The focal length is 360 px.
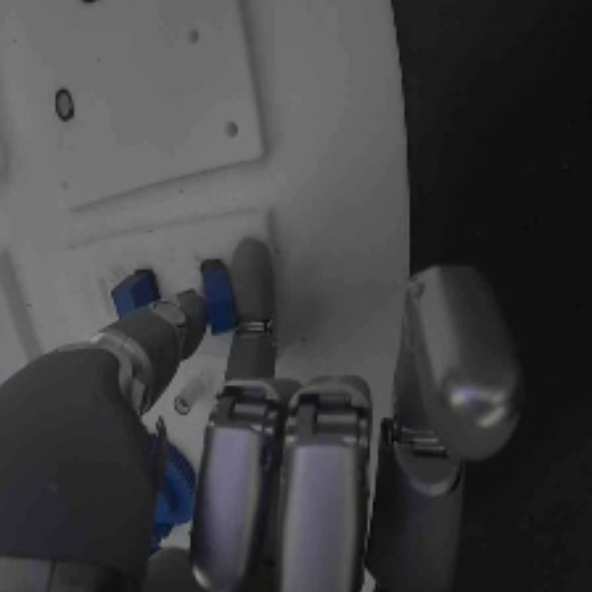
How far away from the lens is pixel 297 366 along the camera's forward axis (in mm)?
157

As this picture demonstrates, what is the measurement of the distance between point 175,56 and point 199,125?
23 mm

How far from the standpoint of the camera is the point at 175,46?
11.5 centimetres

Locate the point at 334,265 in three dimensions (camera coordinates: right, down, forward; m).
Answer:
(0.015, -0.009, 0.139)

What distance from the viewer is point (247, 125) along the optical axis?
0.121m

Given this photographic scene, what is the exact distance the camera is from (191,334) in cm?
11.7

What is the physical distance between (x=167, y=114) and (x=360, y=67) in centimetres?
7.1

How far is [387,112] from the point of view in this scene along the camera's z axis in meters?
0.118

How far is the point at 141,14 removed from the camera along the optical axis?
112mm

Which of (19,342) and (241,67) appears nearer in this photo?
(241,67)

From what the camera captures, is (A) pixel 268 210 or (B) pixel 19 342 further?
(B) pixel 19 342

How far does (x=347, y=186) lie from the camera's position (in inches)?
5.07

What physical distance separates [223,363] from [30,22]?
6.42 inches

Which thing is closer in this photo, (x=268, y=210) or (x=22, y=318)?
(x=268, y=210)

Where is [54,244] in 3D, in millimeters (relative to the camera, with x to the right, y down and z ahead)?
(-132, -27, 167)

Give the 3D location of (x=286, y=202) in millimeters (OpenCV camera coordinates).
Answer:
(-3, -28, 135)

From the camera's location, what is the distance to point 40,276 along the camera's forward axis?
177 millimetres

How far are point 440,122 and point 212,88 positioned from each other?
7.8 cm

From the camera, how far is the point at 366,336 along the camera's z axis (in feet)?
0.477

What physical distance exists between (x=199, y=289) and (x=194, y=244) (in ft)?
0.052

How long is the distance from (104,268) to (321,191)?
10.5cm
